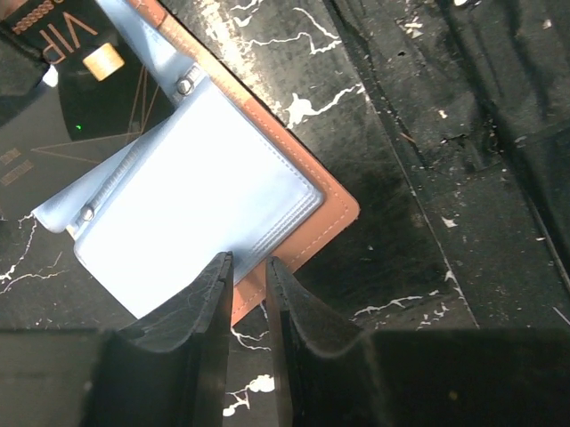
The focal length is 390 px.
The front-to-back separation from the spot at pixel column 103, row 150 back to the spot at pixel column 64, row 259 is 4 cm.
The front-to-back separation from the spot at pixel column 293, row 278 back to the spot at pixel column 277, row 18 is 2 cm.
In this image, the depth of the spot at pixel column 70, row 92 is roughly 13 cm.
